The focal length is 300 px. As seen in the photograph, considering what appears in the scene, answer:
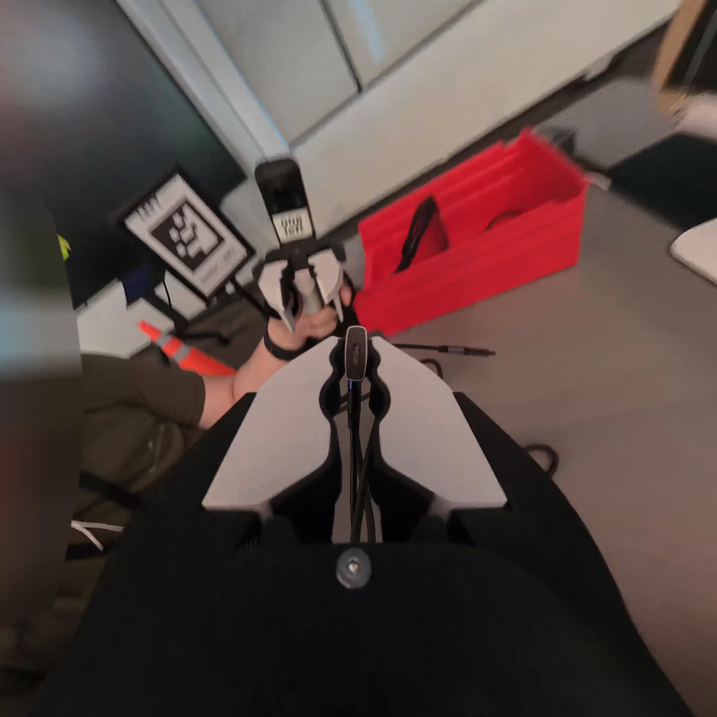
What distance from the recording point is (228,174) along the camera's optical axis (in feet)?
4.256

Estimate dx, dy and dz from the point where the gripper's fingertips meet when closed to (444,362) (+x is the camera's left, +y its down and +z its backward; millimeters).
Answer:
(-113, 12, -245)

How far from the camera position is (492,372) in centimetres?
34.6

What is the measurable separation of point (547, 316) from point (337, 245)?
0.256 m

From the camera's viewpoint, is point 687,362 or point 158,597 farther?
point 687,362

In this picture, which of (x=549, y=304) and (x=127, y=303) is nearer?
(x=549, y=304)

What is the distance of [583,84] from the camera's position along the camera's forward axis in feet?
7.122

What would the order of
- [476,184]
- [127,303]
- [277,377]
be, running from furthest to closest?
[127,303] → [476,184] → [277,377]

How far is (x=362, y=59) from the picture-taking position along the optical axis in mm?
2165

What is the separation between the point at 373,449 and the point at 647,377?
31.2 cm

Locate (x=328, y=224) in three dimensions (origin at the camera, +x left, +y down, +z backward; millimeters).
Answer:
(294, -1292, -2902)

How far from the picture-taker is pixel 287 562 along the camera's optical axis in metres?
0.051

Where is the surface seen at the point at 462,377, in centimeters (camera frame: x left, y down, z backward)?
(-12.5, 2.3, -36.1)

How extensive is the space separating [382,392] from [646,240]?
42.8cm

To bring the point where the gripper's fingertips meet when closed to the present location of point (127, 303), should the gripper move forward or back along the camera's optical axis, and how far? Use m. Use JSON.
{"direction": "forward", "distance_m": 1.460}

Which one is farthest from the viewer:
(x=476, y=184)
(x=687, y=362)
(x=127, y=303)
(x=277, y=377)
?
(x=127, y=303)

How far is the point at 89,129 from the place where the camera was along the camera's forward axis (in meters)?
1.184

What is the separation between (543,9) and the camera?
197.0 centimetres

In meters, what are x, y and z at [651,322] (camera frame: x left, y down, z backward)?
(-0.280, -0.034, -0.287)

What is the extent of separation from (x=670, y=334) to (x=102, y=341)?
14.516 ft

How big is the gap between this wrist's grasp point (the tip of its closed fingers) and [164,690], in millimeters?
120

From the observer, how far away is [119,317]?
3188 mm

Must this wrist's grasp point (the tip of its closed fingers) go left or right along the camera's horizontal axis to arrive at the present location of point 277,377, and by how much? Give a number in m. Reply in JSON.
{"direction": "left", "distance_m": 0.026}

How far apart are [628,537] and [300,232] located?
0.398 meters

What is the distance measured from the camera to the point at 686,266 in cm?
30.3

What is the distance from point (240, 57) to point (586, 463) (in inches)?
122.41

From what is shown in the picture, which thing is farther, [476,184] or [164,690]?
[476,184]
